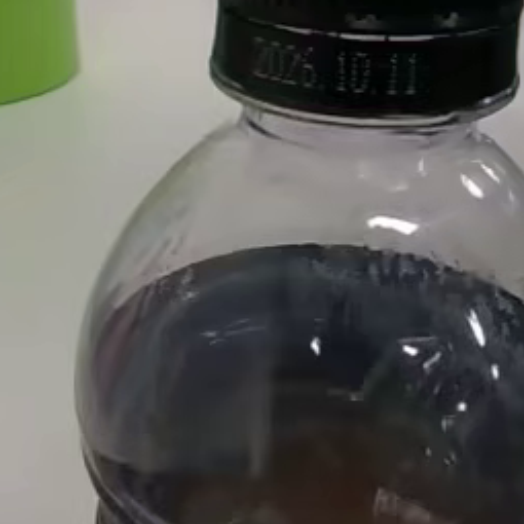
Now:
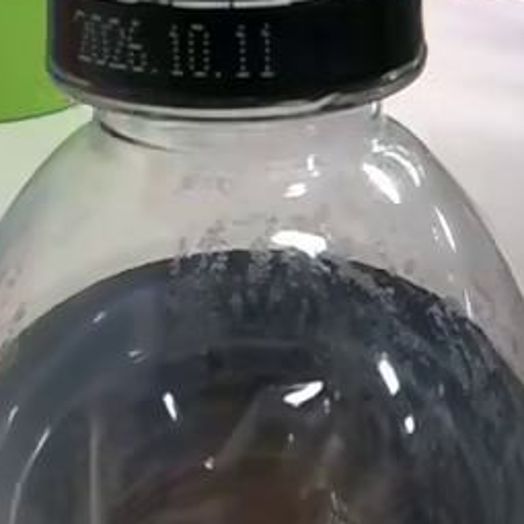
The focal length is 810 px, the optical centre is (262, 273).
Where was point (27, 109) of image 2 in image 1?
[7, 96]
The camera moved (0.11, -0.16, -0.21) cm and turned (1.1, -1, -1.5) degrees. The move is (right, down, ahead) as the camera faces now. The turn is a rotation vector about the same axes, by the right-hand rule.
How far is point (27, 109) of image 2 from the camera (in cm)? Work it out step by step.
In image 1: (7, 96)
Lens distortion: small
Corrected for the turn = (7, 96) rotated by (-1.1, 1, 1.5) degrees = (28, 107)
Parallax in y = 107 - 109 = -2 px, too small to triangulate
Depth by eye ≈ 51.2 cm
